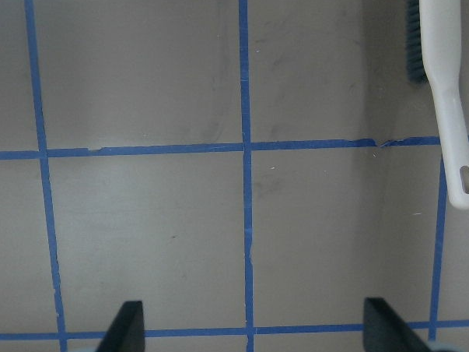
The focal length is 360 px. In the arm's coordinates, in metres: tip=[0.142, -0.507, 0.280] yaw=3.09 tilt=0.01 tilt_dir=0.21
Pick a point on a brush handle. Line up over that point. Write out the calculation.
Brush handle: at (439, 5)
Going straight down, the gripper lands at: (237, 202)
Error right in the image ≈ 0.201 m
Error up in the image ≈ 0.205 m
Image right, in the arm's axes = (cos(yaw), sin(yaw)) = (cos(3.09), sin(3.09)) = (-0.999, 0.052)
Image up, in the arm's axes = (-sin(yaw), cos(yaw)) = (-0.052, -0.999)
Move = error right × image right + error up × image up = 0.201 × (-0.999, 0.052) + 0.205 × (-0.052, -0.999) = (-0.211, -0.194) m
Goal = tip + move = (0.142, -0.507) + (-0.211, -0.194) = (-0.069, -0.701) m
Length of the move = √((-0.211)² + (-0.194)²) = 0.287 m
Lined up to begin with (within 0.02 m)? 0.287 ≥ 0.02, so no
